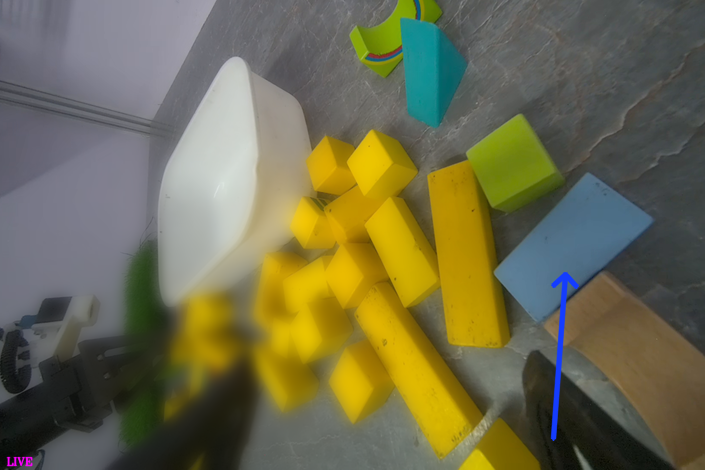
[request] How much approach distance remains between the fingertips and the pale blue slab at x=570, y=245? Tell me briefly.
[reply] The pale blue slab at x=570, y=245 is 4 centimetres ahead.
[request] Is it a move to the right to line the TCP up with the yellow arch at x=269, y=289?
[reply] no
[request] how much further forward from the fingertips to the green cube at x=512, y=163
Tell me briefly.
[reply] I'd say 6 centimetres.
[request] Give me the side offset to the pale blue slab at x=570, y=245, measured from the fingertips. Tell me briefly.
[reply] Approximately 8 centimetres to the right.
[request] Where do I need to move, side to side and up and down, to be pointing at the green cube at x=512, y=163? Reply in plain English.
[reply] 6 centimetres to the right and 5 centimetres up, then it's aligned.
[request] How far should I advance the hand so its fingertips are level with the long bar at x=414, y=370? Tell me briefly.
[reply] Roughly 5 centimetres.
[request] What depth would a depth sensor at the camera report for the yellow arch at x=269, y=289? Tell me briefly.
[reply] I'd say 26 centimetres.
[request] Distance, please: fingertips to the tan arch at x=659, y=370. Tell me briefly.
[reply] That's about 10 centimetres.
